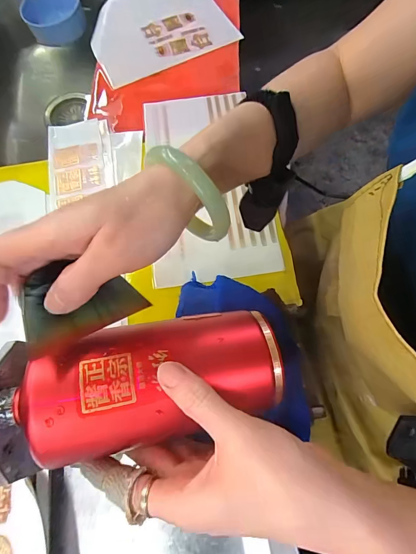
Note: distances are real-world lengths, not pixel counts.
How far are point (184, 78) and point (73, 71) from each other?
0.348 m

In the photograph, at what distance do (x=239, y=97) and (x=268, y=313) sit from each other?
0.323m

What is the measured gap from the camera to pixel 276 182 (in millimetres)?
275

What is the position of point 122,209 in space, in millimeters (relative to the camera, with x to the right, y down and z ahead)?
(-47, -38, 175)

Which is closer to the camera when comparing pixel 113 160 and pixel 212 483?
pixel 212 483

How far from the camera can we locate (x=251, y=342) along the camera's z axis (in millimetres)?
246

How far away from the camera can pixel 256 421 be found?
0.611 ft

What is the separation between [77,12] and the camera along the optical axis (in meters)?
0.571

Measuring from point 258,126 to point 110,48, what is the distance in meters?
0.506

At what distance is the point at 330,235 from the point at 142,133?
0.301 metres

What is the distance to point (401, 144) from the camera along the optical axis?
0.242 metres

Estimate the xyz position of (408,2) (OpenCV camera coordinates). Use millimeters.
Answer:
(143, -197, 221)

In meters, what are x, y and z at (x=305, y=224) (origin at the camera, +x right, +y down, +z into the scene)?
(0.148, -0.081, 0.486)

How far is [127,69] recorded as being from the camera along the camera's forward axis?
1.964 feet

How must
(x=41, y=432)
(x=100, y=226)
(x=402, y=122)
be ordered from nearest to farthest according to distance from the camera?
(x=100, y=226), (x=41, y=432), (x=402, y=122)

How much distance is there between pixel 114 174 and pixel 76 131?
100mm

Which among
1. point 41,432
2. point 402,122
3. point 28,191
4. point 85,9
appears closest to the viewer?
point 41,432

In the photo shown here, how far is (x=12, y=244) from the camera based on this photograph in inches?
7.25

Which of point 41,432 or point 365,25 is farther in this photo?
point 365,25

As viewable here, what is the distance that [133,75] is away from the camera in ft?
2.003

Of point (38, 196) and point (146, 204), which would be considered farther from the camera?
point (38, 196)

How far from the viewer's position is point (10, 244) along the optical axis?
18.4cm

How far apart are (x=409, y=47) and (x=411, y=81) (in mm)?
29
